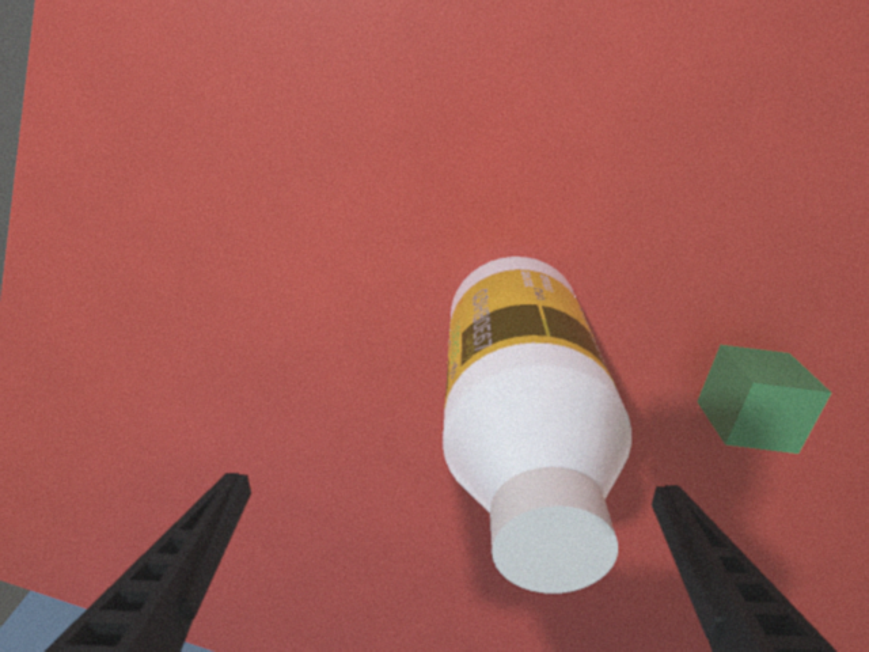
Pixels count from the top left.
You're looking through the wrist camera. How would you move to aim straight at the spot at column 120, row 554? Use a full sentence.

Pointing the fingers straight at the spot at column 120, row 554 calls for a shift of 20.4 cm left and 19.8 cm down.

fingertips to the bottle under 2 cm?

No

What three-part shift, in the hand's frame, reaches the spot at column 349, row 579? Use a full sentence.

Using the gripper's own axes, the move from the fingertips to the spot at column 349, row 579 is 6.1 cm left, 21.0 cm down and 13.2 cm forward.

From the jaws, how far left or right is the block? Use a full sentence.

Relative to the jaws, the side-to-side position of the block is 12.8 cm right.

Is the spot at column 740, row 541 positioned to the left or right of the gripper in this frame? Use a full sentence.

In this image, the spot at column 740, row 541 sits on the gripper's right.

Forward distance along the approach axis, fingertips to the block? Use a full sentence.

Along the gripper's pointing direction, the block lies ahead of the fingertips by 10.0 cm.

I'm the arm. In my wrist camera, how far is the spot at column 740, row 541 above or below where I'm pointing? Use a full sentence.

Aligning the fingers with the spot at column 740, row 541, as seen in the wrist camera, takes a vertical move of 16.3 cm down.

